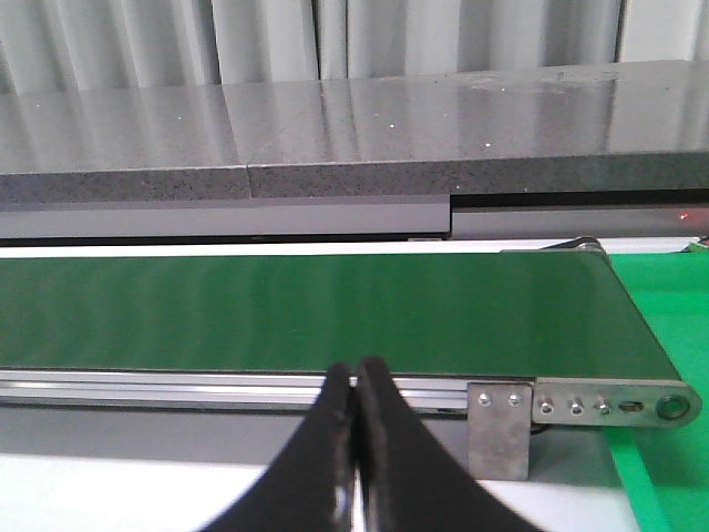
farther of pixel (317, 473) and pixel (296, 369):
Pixel (296, 369)
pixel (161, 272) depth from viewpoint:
43.7 centimetres
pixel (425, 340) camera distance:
32.9 centimetres
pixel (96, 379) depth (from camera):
33.0 centimetres
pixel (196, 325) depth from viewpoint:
36.3 centimetres
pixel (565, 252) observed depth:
41.7 centimetres
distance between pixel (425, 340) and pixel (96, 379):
19.9 centimetres
